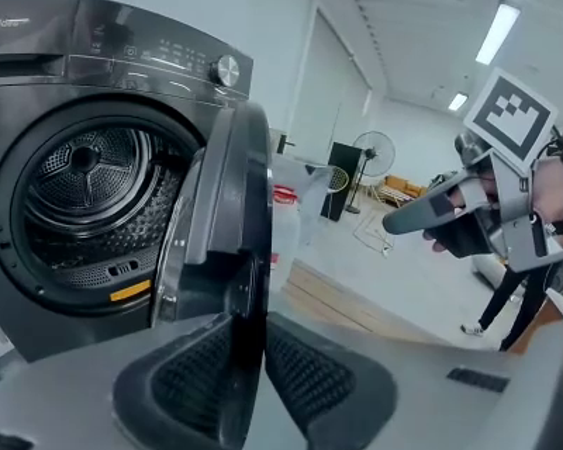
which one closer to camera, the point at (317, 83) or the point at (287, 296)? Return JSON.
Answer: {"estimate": "point at (287, 296)"}
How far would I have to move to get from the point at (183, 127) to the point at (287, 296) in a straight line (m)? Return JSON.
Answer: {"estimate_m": 0.98}
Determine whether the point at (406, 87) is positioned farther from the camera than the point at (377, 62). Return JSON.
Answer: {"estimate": true}
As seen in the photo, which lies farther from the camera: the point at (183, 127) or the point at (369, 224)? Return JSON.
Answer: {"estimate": "point at (369, 224)"}
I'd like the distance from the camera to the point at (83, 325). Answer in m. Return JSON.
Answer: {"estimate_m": 0.31}
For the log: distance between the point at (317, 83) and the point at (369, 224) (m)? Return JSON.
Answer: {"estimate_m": 2.20}
